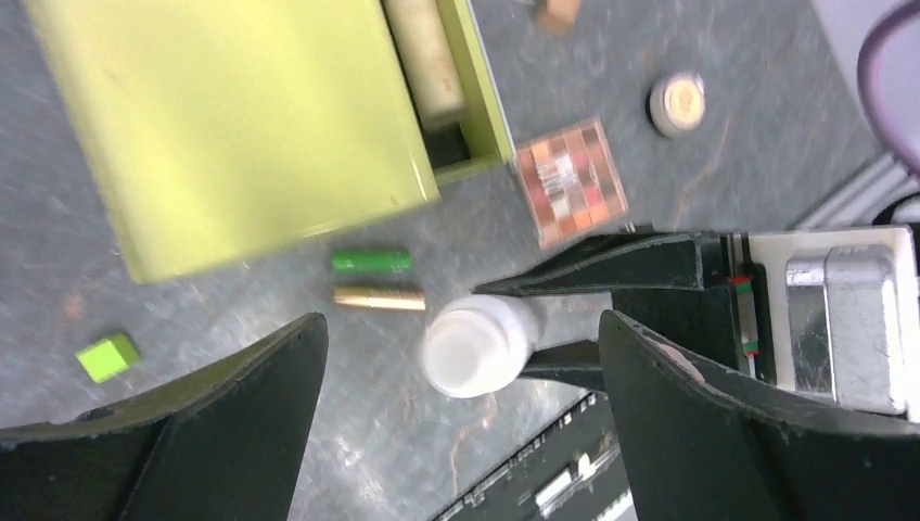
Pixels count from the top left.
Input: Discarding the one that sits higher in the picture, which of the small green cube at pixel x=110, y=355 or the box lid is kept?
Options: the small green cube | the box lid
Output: the small green cube
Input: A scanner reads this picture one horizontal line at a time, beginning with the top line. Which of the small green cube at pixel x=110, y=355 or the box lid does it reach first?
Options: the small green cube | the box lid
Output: the box lid
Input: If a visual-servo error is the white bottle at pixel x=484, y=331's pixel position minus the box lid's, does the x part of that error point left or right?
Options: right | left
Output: right
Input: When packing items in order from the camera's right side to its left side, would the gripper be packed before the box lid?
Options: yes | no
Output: yes
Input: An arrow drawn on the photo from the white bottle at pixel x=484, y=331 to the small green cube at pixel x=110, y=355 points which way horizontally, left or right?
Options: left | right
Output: left
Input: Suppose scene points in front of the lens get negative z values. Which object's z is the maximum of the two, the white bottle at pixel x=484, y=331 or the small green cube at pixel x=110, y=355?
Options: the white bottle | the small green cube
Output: the white bottle
